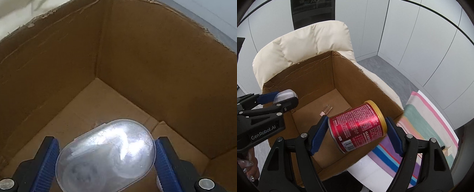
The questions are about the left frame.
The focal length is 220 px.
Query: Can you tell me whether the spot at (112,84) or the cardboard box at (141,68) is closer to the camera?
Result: The cardboard box at (141,68)
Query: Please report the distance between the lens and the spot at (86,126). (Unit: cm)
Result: Roughly 37.4 centimetres
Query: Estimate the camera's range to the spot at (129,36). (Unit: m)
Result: Roughly 0.303 metres
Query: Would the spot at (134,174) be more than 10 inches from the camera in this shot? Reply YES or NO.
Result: NO
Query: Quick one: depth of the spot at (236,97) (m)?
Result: Roughly 0.256 metres
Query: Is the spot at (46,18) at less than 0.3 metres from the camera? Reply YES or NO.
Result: YES
